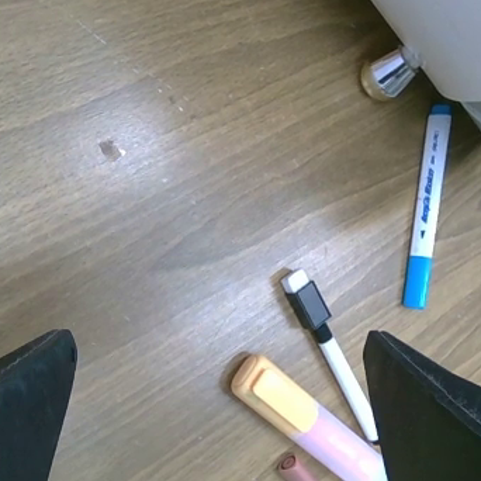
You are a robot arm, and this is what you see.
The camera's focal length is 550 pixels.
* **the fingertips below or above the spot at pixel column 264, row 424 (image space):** Above
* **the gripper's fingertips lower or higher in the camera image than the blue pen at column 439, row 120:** Lower
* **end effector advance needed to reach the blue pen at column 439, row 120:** 200 mm
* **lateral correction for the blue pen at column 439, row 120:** Right
